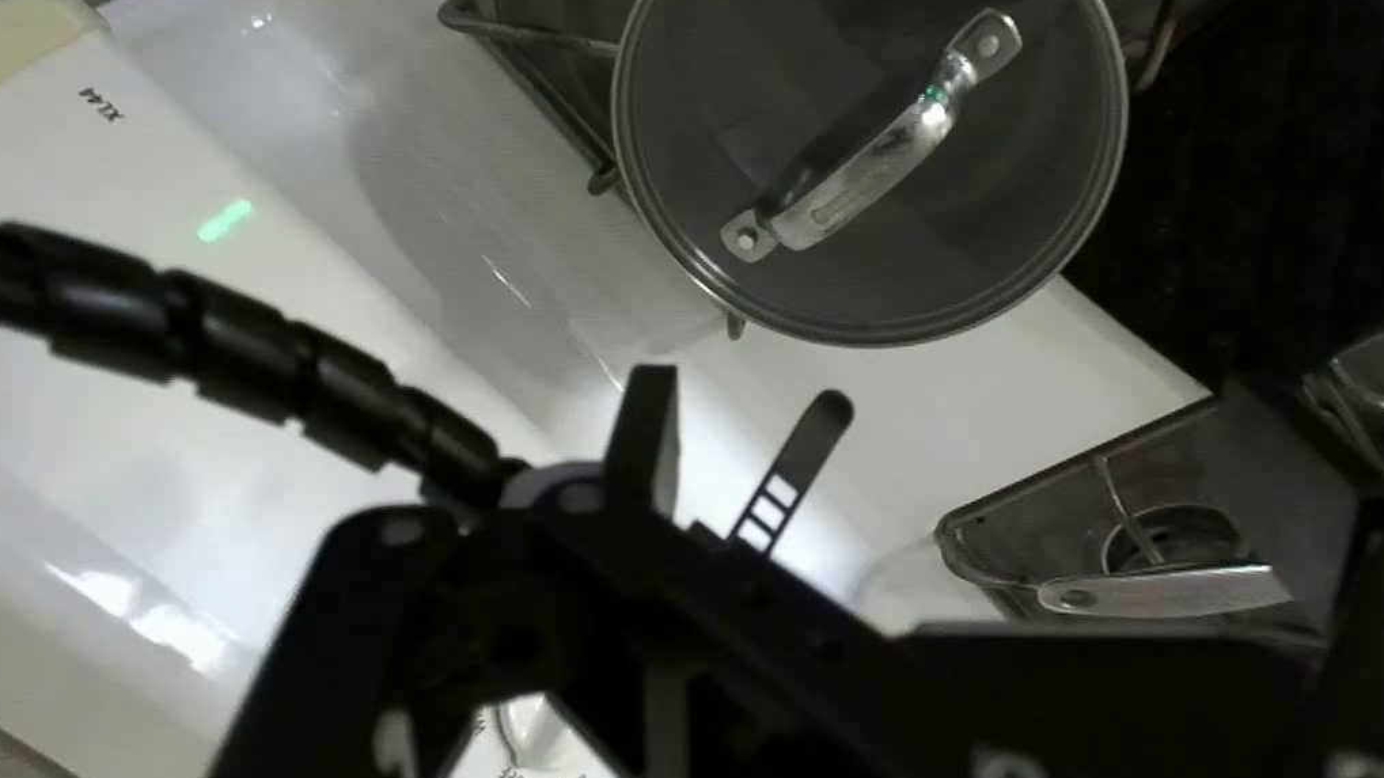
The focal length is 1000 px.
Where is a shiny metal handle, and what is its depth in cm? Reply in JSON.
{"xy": [863, 178], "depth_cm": 31.5}
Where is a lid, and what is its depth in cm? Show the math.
Pixel: (789, 63)
Endpoints: (614, 104), (1125, 104)
Apparent size = 1125 - 614 = 511 px
True size ≈ 16.5 cm
Depth = focal length · true size / apparent size = 1000 · 16.5 / 511 = 32.3 cm
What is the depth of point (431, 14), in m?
0.45
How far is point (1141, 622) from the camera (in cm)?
58.0
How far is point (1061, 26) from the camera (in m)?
0.31
